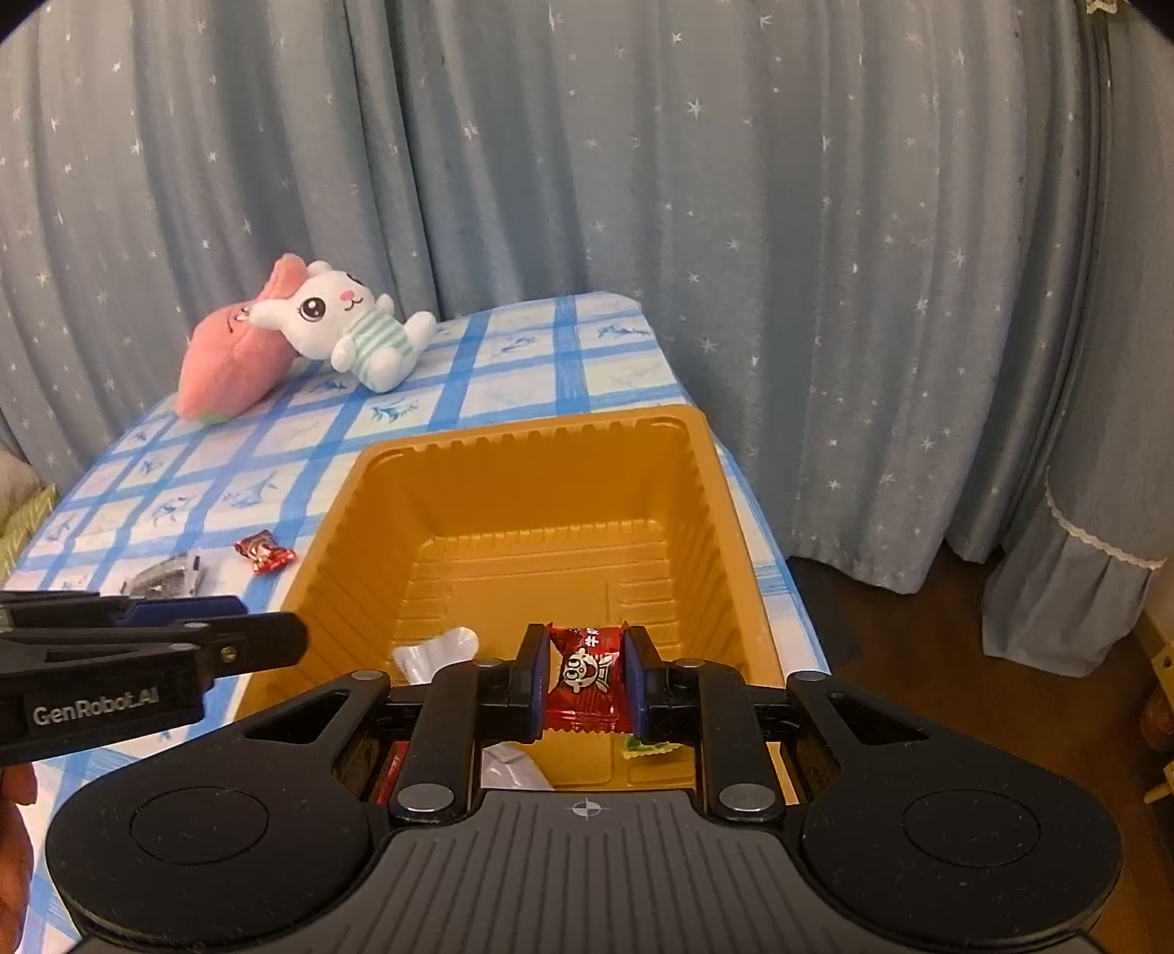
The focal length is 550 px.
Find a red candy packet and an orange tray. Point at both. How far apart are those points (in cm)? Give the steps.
Red candy packet: pixel (588, 700), depth ≈ 12.6 cm
Orange tray: pixel (588, 518), depth ≈ 33.9 cm
Gap across the image ≈ 4.0 cm
Depth gap = 33.9 - 12.6 = 21.3 cm
Total distance = sqrt(gap across the image^2 + depth gap^2) = sqrt(4.0^2 + 21.3^2) = 21.7 cm
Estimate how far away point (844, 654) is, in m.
1.045
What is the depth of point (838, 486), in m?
1.063
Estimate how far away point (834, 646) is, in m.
1.065
